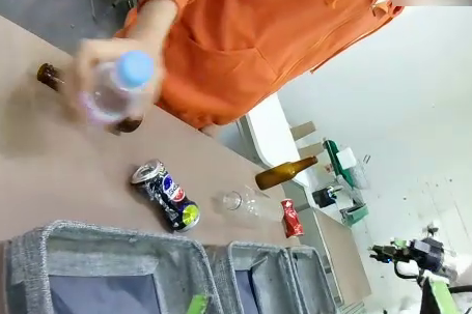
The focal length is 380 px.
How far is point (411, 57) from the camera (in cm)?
309.2
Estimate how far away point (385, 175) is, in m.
3.988
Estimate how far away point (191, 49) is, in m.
0.719
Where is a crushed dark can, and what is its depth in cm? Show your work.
Position in the image: (153, 180)
Opposite edges: (140, 166), (194, 226)
Span in the image = √((194 − 140)² + (226 − 166)²) = 81 px
Real span ≈ 13.4 cm
Depth = focal length × real span / span in the image = 380 × 13.4 / 81 = 62.9 cm
